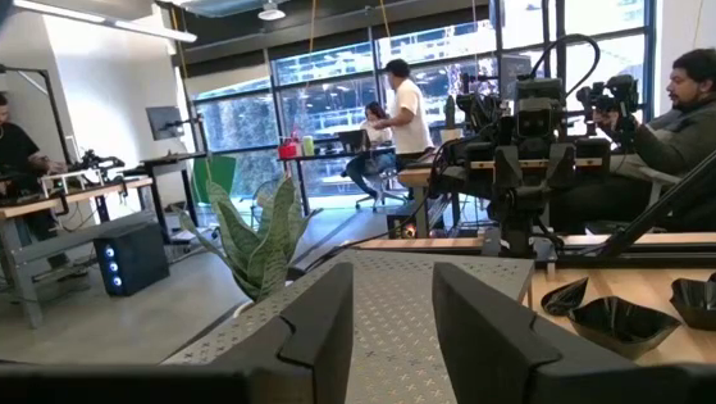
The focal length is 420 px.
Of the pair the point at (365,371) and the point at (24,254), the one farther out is the point at (24,254).
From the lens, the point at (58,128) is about 363 cm away.
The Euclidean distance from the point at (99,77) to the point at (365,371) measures 459 cm.
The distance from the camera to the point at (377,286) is 39 cm.
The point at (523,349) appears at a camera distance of 6 cm.
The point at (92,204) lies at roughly 360 cm from the camera.
